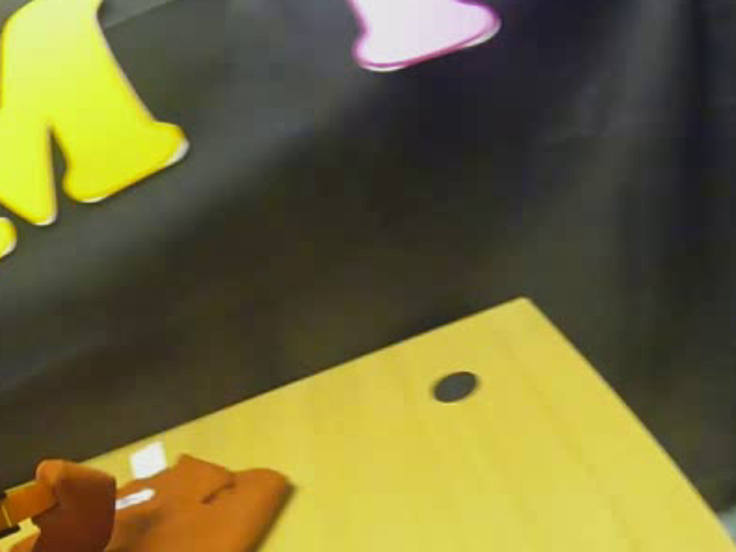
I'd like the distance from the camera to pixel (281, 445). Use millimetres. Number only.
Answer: 653
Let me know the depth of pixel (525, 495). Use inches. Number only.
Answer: 18.2
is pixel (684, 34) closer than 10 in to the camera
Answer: No
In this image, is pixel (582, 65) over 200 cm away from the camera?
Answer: No
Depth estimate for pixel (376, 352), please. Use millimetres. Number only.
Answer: 780
